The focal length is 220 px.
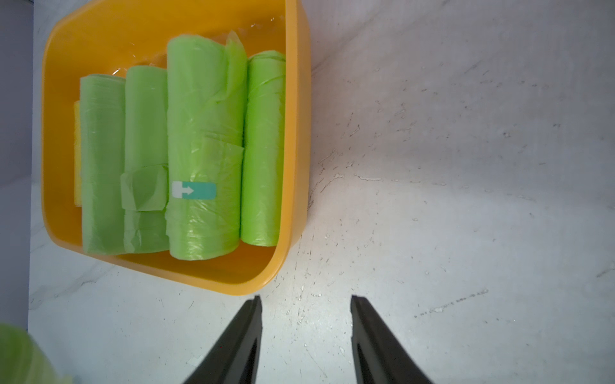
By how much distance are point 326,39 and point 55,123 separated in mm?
348

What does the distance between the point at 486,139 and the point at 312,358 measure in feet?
0.75

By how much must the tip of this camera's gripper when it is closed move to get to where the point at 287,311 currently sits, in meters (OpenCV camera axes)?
(-0.017, 0.066, 0.122)

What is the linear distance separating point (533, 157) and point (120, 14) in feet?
1.28

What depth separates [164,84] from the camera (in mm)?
153

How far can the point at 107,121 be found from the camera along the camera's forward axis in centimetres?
16.6

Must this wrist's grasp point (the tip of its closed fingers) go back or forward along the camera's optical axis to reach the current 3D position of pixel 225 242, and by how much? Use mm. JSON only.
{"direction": "forward", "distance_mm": 54}

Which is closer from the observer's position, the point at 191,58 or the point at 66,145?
the point at 191,58

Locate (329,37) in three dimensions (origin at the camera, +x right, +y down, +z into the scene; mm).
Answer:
(23, -129, 200)

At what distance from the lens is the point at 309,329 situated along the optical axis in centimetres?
20.8

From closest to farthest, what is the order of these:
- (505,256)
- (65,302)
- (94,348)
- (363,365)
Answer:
(363,365) → (505,256) → (94,348) → (65,302)

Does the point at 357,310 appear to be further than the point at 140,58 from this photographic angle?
No

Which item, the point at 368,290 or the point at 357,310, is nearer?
the point at 357,310

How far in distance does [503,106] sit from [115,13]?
36.5 cm

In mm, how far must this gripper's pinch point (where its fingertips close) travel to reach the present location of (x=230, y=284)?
80

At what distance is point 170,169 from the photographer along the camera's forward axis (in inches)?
5.54

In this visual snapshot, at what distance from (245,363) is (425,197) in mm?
157

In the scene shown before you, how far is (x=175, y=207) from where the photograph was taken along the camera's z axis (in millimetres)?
139

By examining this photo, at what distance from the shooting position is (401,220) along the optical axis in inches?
6.96

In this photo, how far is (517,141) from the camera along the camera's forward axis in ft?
0.49

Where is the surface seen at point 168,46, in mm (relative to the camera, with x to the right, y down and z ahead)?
(-87, -84, 138)

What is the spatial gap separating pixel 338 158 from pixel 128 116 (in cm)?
16.5

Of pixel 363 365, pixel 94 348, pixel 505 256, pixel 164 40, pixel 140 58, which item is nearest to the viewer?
pixel 363 365

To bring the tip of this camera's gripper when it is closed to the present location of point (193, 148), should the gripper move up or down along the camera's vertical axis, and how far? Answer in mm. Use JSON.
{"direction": "up", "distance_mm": 73}

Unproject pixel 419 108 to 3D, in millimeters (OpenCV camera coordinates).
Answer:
(92, -59, 172)

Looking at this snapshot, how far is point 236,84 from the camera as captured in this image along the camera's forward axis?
0.470 ft

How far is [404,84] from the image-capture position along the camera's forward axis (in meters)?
0.18
